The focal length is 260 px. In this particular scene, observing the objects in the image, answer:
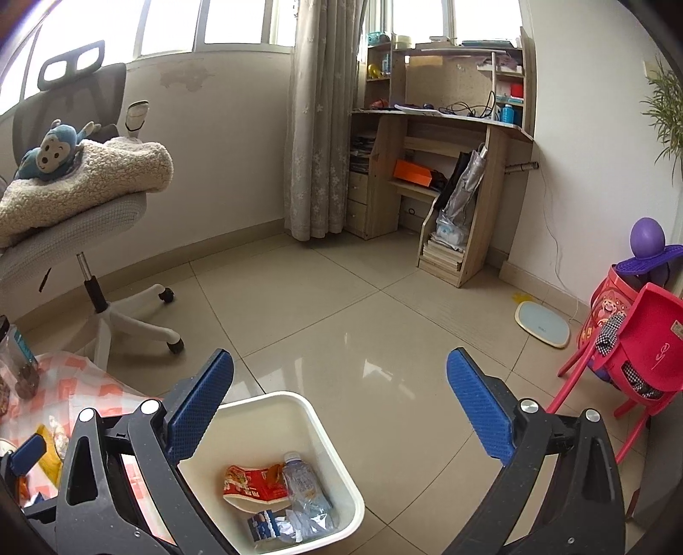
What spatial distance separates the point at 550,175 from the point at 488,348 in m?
0.779

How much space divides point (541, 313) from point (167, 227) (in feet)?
5.788

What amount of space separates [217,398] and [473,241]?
108.1cm

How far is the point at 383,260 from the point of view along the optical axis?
127.3 cm

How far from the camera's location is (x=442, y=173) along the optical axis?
49.32 inches

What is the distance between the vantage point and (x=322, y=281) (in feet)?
3.567

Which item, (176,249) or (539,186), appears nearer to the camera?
(539,186)

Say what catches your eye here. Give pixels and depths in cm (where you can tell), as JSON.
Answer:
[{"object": "scale", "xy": [543, 326], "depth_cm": 82.0}, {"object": "wooden desk", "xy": [448, 171]}]

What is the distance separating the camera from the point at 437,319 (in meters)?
0.903

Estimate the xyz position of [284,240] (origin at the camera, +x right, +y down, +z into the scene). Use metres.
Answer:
(-0.312, -0.209, 1.409)

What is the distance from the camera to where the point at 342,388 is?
0.658m

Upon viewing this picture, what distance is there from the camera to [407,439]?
0.528 m

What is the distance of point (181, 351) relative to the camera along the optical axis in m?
0.707

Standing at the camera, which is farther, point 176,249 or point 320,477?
point 176,249

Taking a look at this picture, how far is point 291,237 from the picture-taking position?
146.2 centimetres

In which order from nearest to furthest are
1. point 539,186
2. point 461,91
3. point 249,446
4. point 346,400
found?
point 249,446
point 346,400
point 539,186
point 461,91

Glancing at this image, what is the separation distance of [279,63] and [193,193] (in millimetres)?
826

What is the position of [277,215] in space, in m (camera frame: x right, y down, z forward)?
(-0.372, -0.369, 1.460)
